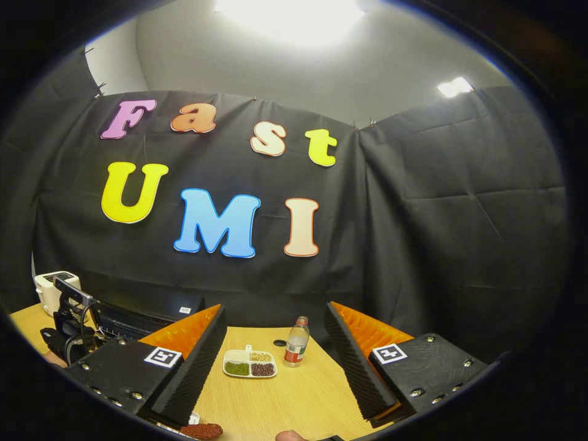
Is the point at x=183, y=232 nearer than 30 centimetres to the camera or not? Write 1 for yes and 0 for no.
0
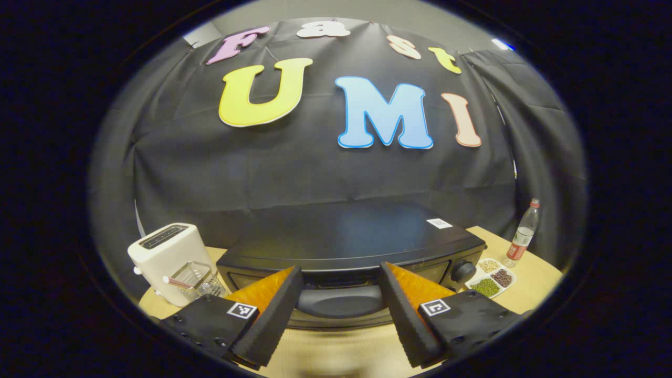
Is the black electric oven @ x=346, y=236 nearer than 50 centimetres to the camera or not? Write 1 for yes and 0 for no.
1
